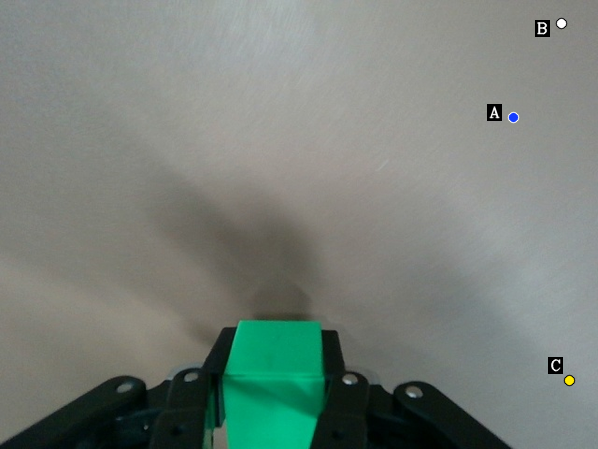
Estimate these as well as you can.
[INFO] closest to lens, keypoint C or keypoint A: Keypoint A
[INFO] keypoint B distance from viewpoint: 12.3cm
